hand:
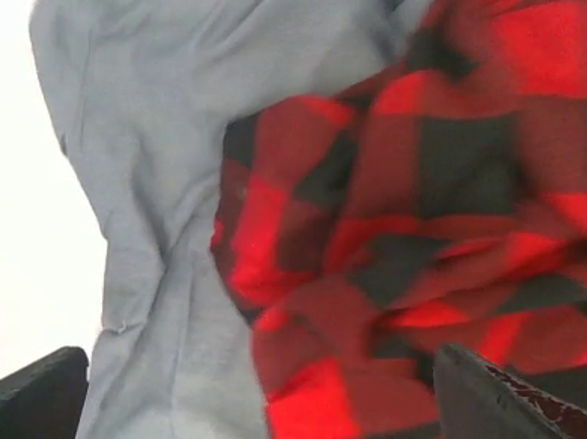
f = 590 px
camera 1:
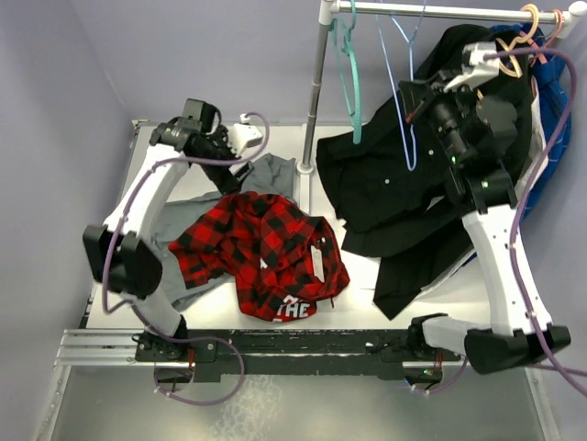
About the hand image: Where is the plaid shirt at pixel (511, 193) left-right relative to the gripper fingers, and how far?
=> right 9 centimeters
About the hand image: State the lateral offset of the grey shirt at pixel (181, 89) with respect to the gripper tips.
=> left 4 centimeters
